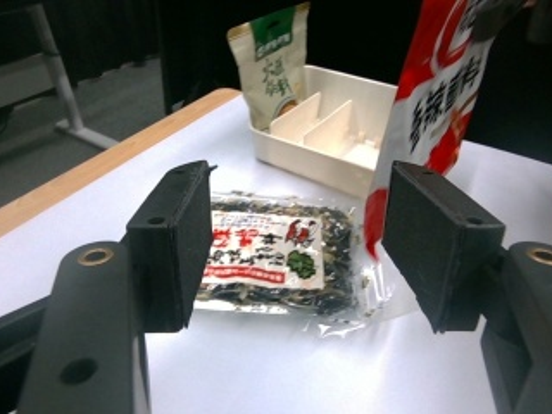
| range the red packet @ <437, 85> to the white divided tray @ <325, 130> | 28.3 centimeters |
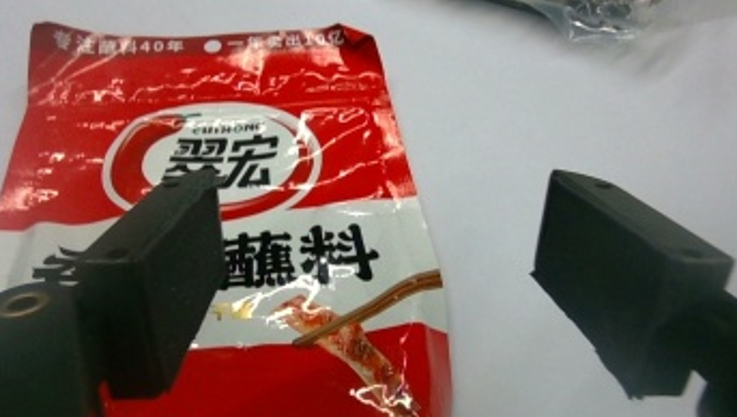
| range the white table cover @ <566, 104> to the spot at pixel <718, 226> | 8.6 centimeters |
